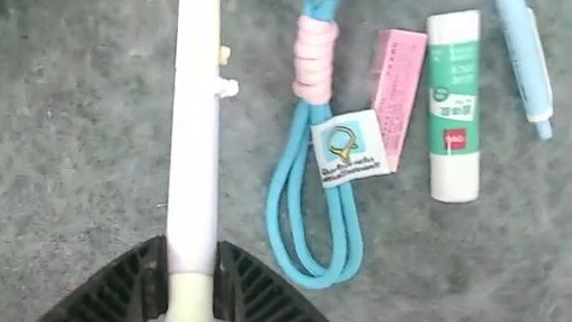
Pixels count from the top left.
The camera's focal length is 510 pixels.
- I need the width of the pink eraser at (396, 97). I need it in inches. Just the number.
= 0.7
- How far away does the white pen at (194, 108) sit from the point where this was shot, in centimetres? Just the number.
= 13.9
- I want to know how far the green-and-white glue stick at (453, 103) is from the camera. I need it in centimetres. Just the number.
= 21.4
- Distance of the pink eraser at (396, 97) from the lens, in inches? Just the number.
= 8.4
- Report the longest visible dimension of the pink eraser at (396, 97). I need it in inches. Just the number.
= 1.8
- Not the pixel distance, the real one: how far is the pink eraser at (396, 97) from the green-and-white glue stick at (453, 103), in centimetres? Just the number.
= 2.4
